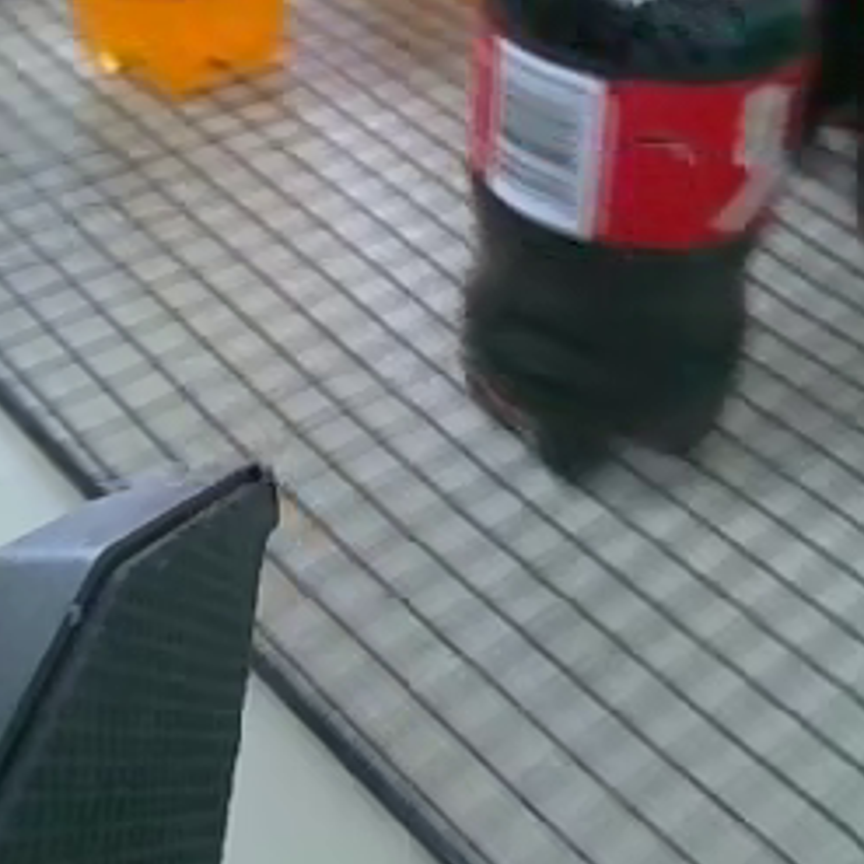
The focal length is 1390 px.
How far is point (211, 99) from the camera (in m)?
0.40
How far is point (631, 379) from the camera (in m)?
0.30
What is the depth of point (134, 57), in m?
0.39
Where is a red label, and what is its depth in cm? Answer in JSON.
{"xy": [645, 166], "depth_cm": 26.0}
